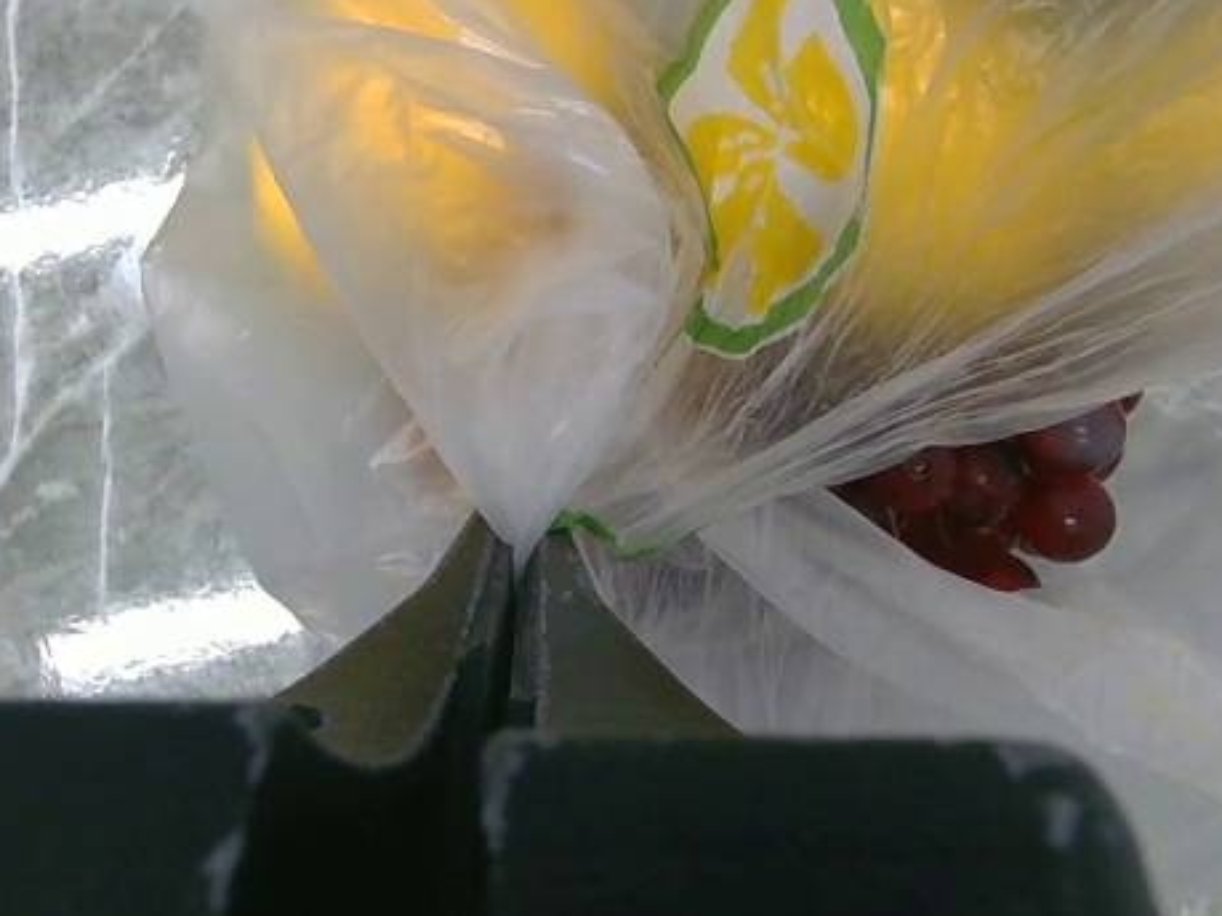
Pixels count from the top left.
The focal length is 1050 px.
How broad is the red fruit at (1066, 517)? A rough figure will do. Approximately 23 millimeters.
